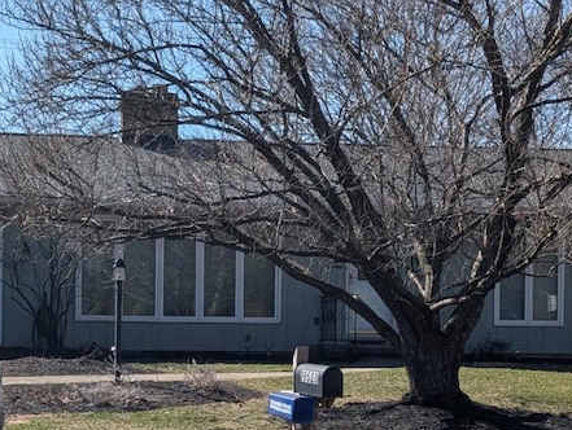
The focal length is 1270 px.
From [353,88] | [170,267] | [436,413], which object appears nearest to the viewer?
[353,88]

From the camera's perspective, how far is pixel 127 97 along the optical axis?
13045 mm

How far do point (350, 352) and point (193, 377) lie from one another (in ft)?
17.8

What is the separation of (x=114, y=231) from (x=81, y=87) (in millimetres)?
1522

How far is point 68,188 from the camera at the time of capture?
13.2 meters

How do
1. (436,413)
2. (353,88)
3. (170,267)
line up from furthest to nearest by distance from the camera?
(170,267) > (436,413) > (353,88)

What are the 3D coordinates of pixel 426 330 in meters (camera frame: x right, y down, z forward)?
(1.67, 1.39, 15.23)

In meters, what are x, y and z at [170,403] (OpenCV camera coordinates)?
(-1.50, 2.45, 16.42)

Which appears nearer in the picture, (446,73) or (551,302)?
(446,73)

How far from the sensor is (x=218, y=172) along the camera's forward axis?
43.0 ft

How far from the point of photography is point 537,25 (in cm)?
1380

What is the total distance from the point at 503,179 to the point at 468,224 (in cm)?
59

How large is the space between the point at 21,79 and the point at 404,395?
6564 mm

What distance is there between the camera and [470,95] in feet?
43.9

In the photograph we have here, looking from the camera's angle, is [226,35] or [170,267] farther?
[170,267]

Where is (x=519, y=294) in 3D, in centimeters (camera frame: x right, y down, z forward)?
(441, 152, 2430)

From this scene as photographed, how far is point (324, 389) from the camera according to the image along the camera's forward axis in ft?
34.2

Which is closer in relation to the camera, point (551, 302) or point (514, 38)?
point (514, 38)

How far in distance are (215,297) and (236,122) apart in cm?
1070

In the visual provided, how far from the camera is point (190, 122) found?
509 inches

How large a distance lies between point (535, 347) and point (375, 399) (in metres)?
8.17

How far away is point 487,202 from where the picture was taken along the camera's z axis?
13.4 m

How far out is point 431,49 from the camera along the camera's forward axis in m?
12.6
